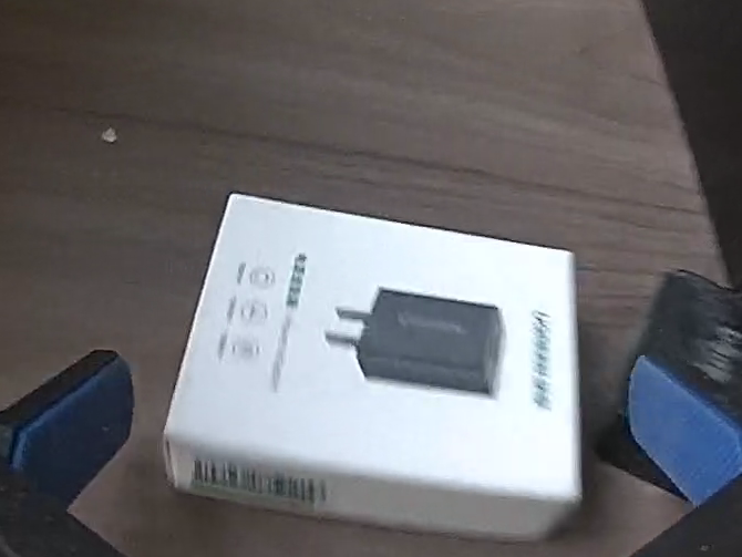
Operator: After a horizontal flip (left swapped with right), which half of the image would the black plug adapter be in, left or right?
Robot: Left
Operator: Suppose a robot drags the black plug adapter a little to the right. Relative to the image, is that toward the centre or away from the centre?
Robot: Away from the centre
